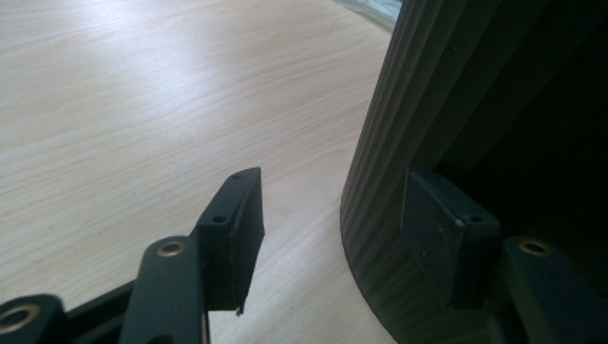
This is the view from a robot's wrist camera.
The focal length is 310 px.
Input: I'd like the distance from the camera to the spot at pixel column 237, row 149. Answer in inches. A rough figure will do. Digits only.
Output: 9
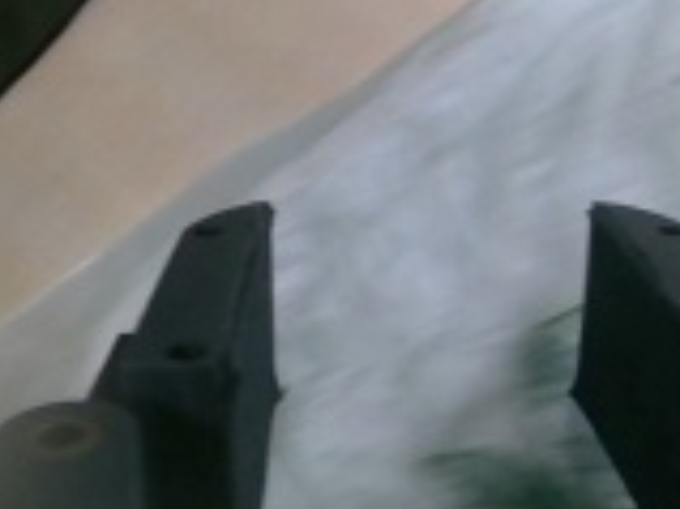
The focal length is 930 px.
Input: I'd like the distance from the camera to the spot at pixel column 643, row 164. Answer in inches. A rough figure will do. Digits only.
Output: 4
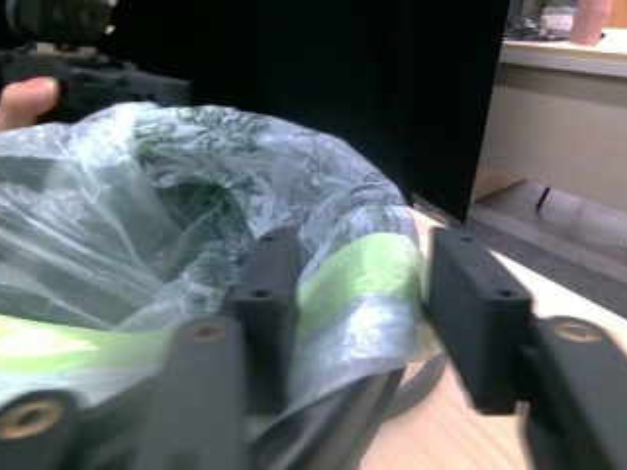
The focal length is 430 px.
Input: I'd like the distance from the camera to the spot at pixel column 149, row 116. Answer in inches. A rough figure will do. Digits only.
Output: 7
